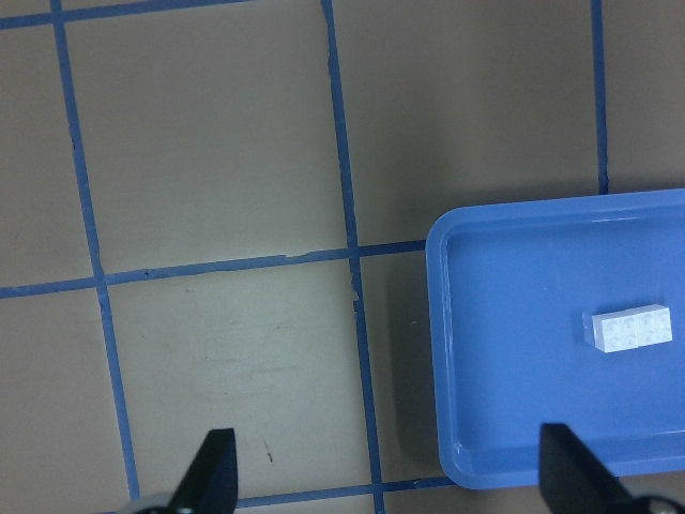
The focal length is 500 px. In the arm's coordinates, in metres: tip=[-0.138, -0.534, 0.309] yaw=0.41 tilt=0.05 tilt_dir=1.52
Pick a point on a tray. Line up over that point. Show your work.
Tray: pixel (519, 270)
Going straight down, the gripper lands at: (353, 296)
Error right in the image ~ 0.159 m
Error up in the image ~ 0.022 m
Image right, in the arm's axes = (cos(yaw), sin(yaw)) = (cos(0.41), sin(0.41)) = (0.917, 0.399)
Image up, in the arm's axes = (-sin(yaw), cos(yaw)) = (-0.399, 0.917)
Move = error right * image right + error up * image up = 0.159 * (0.917, 0.399) + 0.022 * (-0.399, 0.917) = (0.137, 0.084) m
Goal = tip + move = (-0.138, -0.534) + (0.137, 0.084) = (-0.001, -0.450) m
Distance to move = sqrt(0.137**2 + 0.084**2) = 0.161 m
Lined up before moving (within 0.02 m)? 0.161 >= 0.02, so no
